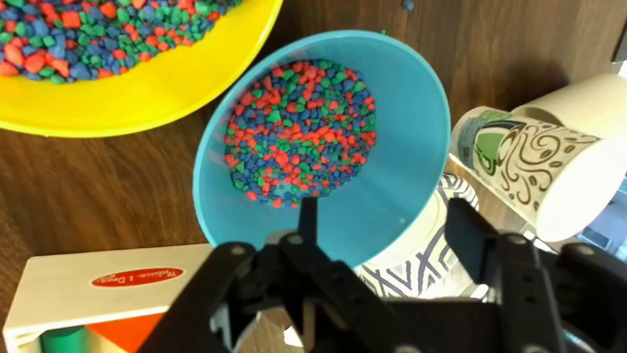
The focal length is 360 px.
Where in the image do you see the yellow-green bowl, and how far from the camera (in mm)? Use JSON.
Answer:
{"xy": [205, 84], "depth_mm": 177}

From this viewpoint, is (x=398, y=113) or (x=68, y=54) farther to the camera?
(x=398, y=113)

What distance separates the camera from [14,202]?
8.78 inches

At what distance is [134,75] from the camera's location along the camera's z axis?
0.614 feet

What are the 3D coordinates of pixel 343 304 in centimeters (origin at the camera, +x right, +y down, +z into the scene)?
(0.6, 3.0, 8.5)

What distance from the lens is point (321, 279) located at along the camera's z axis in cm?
9.3

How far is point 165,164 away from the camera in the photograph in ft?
0.820

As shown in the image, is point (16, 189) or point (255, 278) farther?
point (16, 189)

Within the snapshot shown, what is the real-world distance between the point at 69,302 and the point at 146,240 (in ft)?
0.214

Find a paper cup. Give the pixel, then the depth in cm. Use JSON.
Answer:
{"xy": [529, 157], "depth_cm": 26.8}

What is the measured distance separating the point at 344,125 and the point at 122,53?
0.500 feet

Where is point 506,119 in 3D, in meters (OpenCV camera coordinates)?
(0.161, -0.049, 0.306)

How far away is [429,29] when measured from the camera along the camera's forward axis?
28.2 centimetres

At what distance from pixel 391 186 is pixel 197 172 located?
16.7 cm

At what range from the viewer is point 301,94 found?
0.812ft

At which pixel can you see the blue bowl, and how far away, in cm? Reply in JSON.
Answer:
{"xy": [397, 112], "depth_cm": 27.1}

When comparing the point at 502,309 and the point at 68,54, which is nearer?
the point at 502,309

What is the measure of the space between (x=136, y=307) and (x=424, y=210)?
0.892ft

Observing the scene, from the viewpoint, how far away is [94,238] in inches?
10.02

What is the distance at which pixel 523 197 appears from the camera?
0.889 feet
